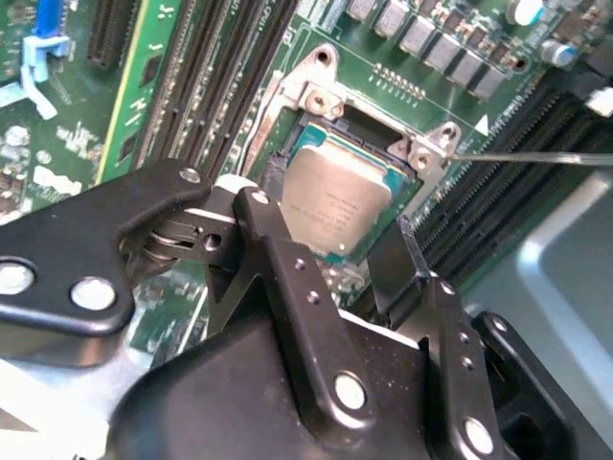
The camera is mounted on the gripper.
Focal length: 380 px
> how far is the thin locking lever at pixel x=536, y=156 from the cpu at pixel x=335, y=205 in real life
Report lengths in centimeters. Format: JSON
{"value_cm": 7}
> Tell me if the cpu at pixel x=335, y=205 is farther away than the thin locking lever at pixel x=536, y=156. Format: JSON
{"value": true}
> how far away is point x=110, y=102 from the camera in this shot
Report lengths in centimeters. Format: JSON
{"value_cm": 14}
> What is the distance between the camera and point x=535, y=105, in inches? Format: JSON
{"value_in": 5}
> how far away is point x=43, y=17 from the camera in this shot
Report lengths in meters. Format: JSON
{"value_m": 0.12}
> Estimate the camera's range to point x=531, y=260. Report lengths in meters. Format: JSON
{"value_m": 0.17}
